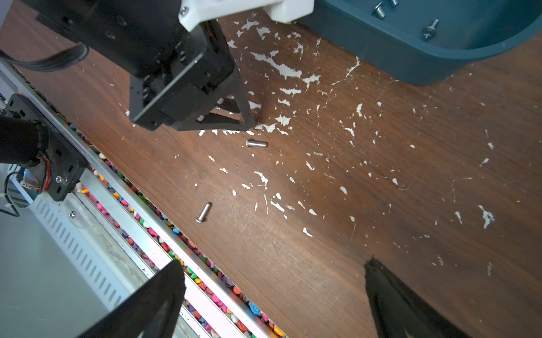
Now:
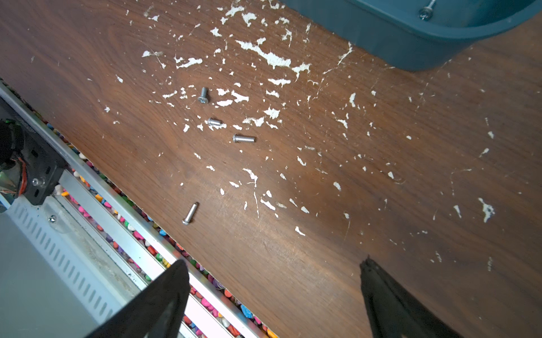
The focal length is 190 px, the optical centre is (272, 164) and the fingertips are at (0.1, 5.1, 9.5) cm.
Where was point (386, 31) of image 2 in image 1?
[392, 49]
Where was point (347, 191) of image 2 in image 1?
[353, 195]
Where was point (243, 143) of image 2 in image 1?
[255, 148]
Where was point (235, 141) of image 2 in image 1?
[247, 146]
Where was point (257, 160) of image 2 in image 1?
[268, 164]
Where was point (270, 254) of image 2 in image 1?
[278, 254]
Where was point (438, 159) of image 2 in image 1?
[440, 167]
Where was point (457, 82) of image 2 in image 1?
[459, 95]
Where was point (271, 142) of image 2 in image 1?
[282, 147]
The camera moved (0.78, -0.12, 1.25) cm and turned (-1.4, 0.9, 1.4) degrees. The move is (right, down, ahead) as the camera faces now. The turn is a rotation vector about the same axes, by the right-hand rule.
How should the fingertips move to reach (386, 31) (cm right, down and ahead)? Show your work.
In image 1: (392, 49)
Lens distortion: small
With the camera's turn undone = (392, 49) rotated by (1.4, -0.9, -1.4) degrees = (387, 41)
Shift in y = 41 - 31 = 10 px
Pixels from centre = 41 - 164 = -123 px
Depth = (focal length × move down - pixels from centre × move ahead) / shift = (190 × (-0.12) - (-123) × 1.25) / 10 = (-22.8 - (-153.75)) / 10 = 130.95 / 10 = 13.1 cm
Right of the camera ≈ 7.9 cm
Down from the camera ≈ -8.5 cm
From the fingertips = (right, down, depth) - fingertips = (7.9, -8.5, 13.1) - (0.1, 5.1, 9.5) = (7.8, -13.6, 3.6) cm
Would closing now pinch that exact spot? no
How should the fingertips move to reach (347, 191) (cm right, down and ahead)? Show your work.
In image 1: (353, 195)
Lens distortion: small
With the camera's turn undone = (353, 195) rotated by (1.4, -0.9, -1.4) degrees = (350, 188)
Shift in x = 350 - 347 = 3 px, too small to triangulate
Depth by eye ≈ 18.1 cm
Right of the camera ≈ 7.2 cm
Down from the camera ≈ 2.4 cm
From the fingertips = (right, down, depth) - fingertips = (7.2, 2.4, 18.1) - (0.1, 5.1, 9.5) = (7.1, -2.7, 8.6) cm
Would closing now pinch that exact spot? no
